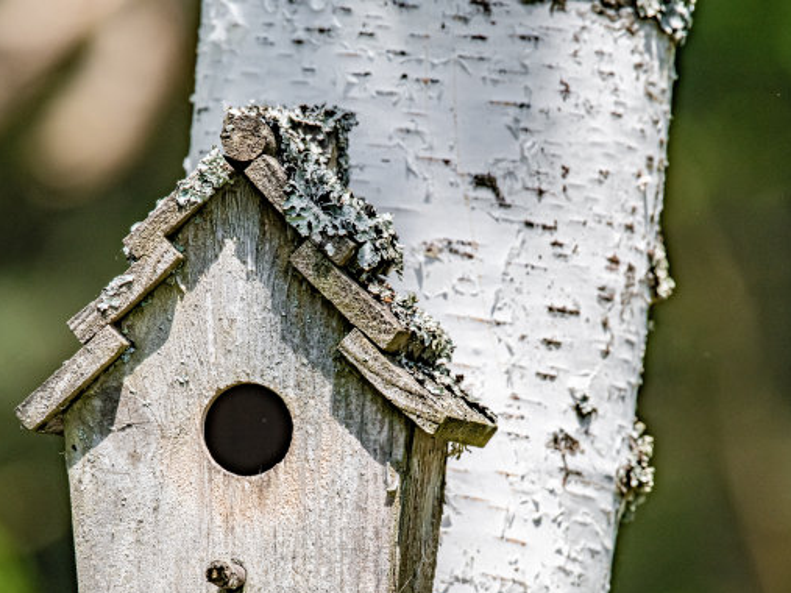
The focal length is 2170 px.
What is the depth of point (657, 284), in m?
1.00
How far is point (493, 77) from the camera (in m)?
0.96
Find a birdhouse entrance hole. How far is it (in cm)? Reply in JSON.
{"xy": [248, 429], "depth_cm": 84.1}
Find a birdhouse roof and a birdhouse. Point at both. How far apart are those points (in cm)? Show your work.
Birdhouse roof: pixel (315, 261), depth ≈ 82.2 cm
Birdhouse: pixel (256, 472), depth ≈ 83.7 cm
Offset across the image ≈ 8.3 cm
Depth offset = 83.7 - 82.2 = 1.5 cm
Total distance = √(offset across the image² + depth offset²) = √(8.3² + 1.5²) = 8.4 cm
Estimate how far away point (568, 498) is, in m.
0.95
